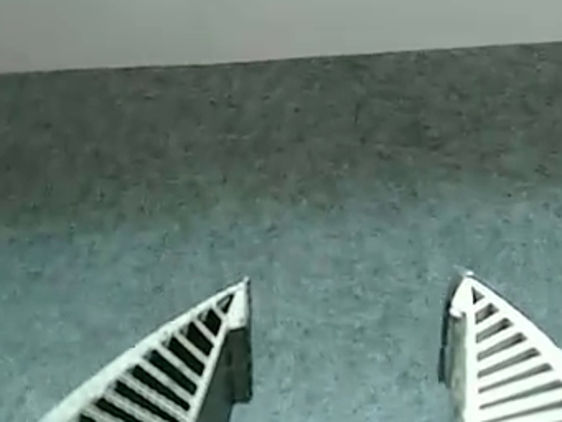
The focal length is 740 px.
[request] Check if the spot at column 129, row 398 is closer to camera than the spot at column 528, row 79.
[reply] Yes
[request] Estimate how far from the lens the spot at column 353, row 63 is. Tell me briefly.
[reply] Maybe 44.8 cm.
[request] the depth at the spot at column 463, row 177? Answer in a sentence.
[reply] The depth is 40.2 cm.
[request] Tell me how far it is between the spot at column 131, row 203 and the spot at column 168, row 99. Answer in a sentence.
[reply] They're about 7.3 cm apart.
[request] Estimate how far from the lens the spot at column 374, row 407 is. Tell me briefly.
[reply] Maybe 35.1 cm.
[request] If I'm looking through this camera, how far away is the spot at column 168, row 99? Tell me briefly.
[reply] About 45.3 cm.
[request] Give the depth of the spot at column 131, row 203 relative to the camera. Answer in a sentence.
[reply] I'd estimate 42.2 cm.
